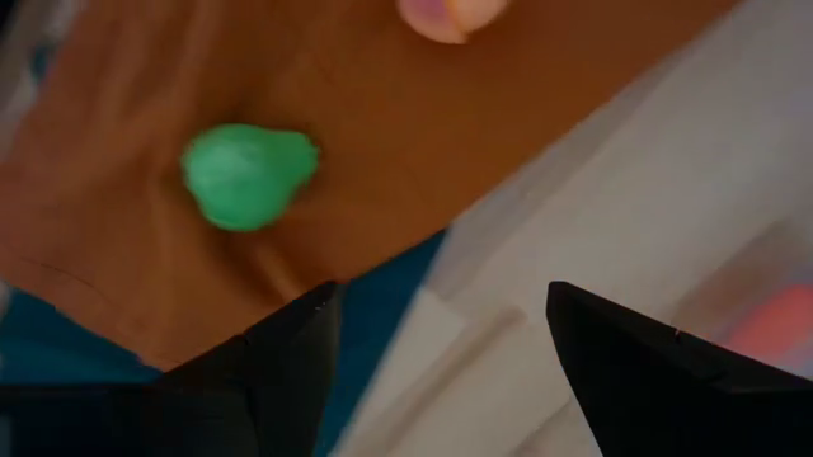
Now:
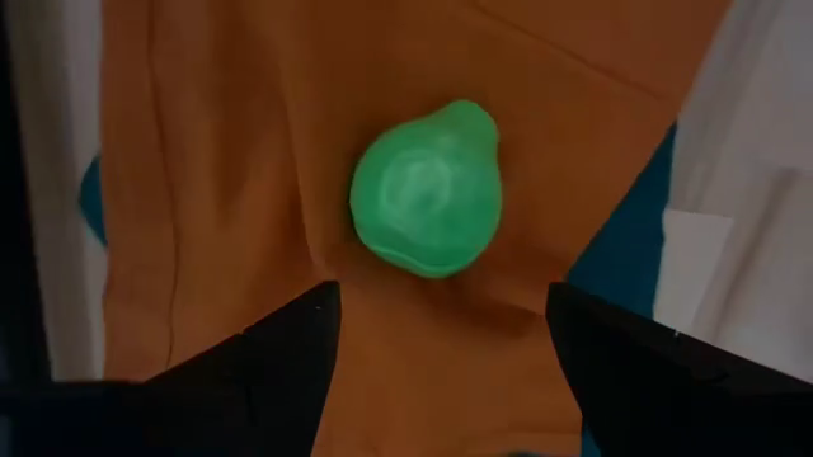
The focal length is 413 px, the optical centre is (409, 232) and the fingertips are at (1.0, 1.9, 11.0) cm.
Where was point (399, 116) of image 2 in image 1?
[254, 119]
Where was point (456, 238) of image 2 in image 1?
[236, 209]
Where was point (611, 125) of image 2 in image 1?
[399, 205]
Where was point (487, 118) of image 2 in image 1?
[309, 152]
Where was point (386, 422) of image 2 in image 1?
[152, 309]
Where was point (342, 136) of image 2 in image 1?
[208, 112]
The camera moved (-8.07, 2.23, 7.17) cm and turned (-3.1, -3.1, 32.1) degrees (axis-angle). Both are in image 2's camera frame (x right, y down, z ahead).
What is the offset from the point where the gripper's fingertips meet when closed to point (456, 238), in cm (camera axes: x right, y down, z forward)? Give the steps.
Match in image 1: (236, 209)
Lens distortion: small
Corrected for the turn = (236, 209) rotated by (3.1, 3.1, -32.1) degrees = (269, 276)
Shift in x = 269 - 456 = -187 px
Pixels from centre = 269 - 409 = -140 px
Depth = (focal length * move right - pixels from centre * move ahead) / shift = (413 * (-8.07) - (-140) * 7.17) / (-187) = (-3332.91 - (-1003.8)) / (-187) = -2329.11 / (-187) = 12.5 cm
Right of the camera = (x - centre x) * depth / focal length = (456 - 409) * 12.5 / 413 = 1.4 cm
Down from the camera = (y - centre y) * depth / focal length = (238 - 232) * 12.5 / 413 = 0.2 cm
Offset = (right, down, depth) - fingertips = (1.4, 0.2, 12.5) - (1.0, 1.9, 11.0) = (0.4, -1.7, 1.5) cm
Between the fingers? no
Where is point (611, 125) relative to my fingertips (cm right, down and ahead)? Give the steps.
Match in image 1: (399, 205)
Lens distortion: small
Corrected for the turn = (399, 205) rotated by (3.1, 3.1, -32.1) degrees = (401, 187)
Shift in x = 401 - 611 = -210 px
Pixels from centre = 401 - 409 = -8 px
Depth = (focal length * move right - pixels from centre * move ahead) / shift = (413 * (-8.07) - (-8) * 7.17) / (-210) = (-3332.91 - (-57.36)) / (-210) = -3275.55 / (-210) = 15.6 cm
Right of the camera = (x - centre x) * depth / focal length = (611 - 409) * 15.6 / 413 = 7.6 cm
Down from the camera = (y - centre y) * depth / focal length = (125 - 232) * 15.6 / 413 = -4.0 cm
Offset = (right, down, depth) - fingertips = (7.6, -4.0, 15.6) - (1.0, 1.9, 11.0) = (6.6, -5.9, 4.6) cm
Between the fingers? no
